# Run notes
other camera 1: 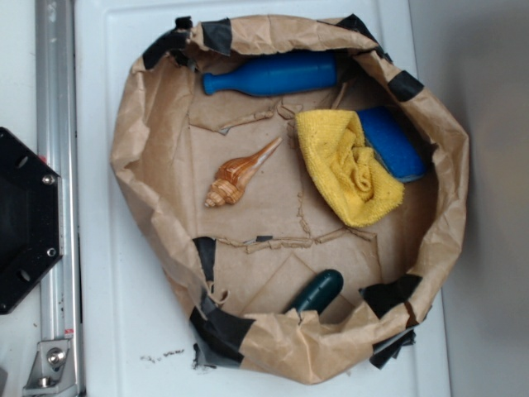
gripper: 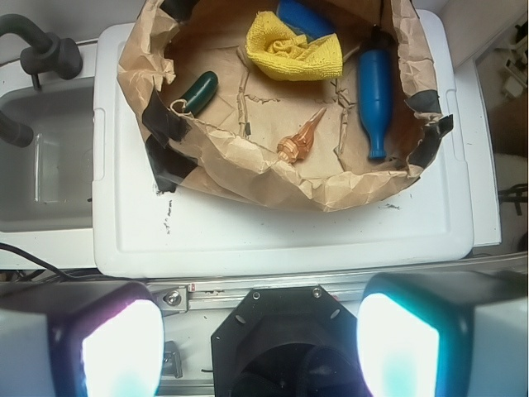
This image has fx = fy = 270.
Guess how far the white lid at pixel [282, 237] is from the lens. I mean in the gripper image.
The depth is 28.5 cm.

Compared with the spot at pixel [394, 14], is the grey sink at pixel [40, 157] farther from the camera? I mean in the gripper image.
Yes

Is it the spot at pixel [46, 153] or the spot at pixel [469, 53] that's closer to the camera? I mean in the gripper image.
Looks like the spot at pixel [469, 53].

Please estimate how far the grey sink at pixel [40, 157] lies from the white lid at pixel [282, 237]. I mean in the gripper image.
30.4 cm

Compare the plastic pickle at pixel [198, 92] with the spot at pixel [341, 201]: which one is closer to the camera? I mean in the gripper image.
It looks like the spot at pixel [341, 201] is nearer.

